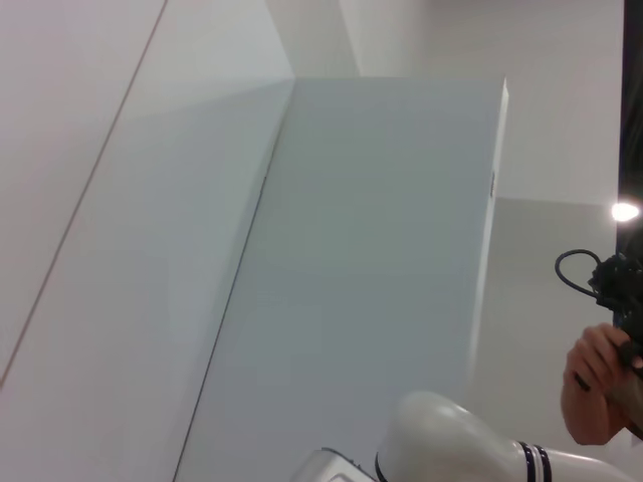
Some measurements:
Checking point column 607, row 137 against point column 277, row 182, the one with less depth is point column 277, row 182.
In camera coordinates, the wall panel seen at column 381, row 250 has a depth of 101.0 centimetres.
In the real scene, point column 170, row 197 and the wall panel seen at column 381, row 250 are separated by 36.0 centimetres, point to point.
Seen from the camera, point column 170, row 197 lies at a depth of 84.0 centimetres.
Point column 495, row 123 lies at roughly 107.6 centimetres from the camera.
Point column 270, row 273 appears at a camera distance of 104.2 centimetres.
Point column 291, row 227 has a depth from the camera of 107.7 centimetres.
